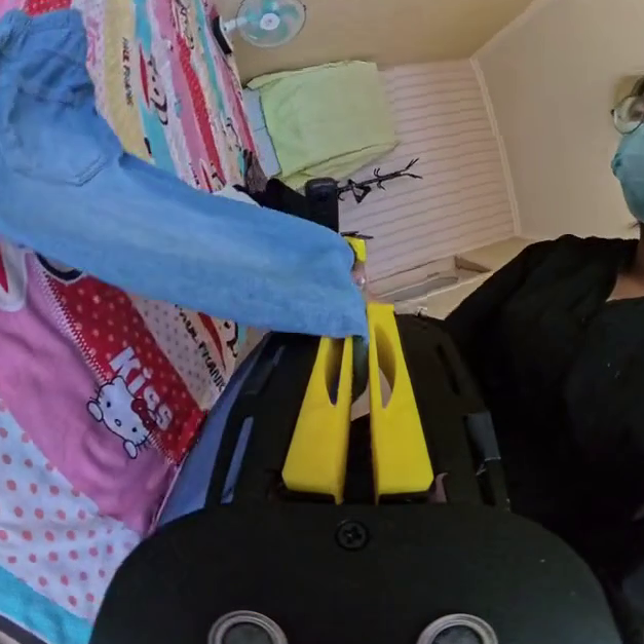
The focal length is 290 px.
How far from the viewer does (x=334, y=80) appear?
1.924 metres

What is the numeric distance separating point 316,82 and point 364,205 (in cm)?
122.4

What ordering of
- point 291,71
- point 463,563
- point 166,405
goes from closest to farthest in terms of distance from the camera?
point 463,563, point 166,405, point 291,71

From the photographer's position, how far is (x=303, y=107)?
1988 millimetres

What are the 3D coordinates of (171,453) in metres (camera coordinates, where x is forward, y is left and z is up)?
(0.318, 0.192, -0.162)

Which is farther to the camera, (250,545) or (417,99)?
(417,99)

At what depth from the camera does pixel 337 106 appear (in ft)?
6.657

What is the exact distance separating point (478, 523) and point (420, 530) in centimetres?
1.2

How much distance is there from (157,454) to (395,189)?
283.6 cm

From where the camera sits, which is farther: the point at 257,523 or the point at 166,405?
the point at 166,405

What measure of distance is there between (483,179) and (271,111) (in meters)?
2.197

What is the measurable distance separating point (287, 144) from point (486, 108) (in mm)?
2139

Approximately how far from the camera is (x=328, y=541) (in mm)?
47

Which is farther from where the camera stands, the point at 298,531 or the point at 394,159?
the point at 394,159

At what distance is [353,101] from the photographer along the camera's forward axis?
2.033 m

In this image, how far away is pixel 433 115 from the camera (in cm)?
226.6

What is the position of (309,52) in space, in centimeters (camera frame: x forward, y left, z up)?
(166.8, 19.0, 208.5)

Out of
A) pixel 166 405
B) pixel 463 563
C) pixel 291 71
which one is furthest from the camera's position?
pixel 291 71

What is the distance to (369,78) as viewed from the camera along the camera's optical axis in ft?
6.432

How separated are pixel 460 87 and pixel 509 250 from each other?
5.942 feet

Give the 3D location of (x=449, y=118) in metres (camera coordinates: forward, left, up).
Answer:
(2.268, -1.214, 2.056)

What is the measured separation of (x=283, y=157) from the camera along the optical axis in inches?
84.57

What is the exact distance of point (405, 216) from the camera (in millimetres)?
2665
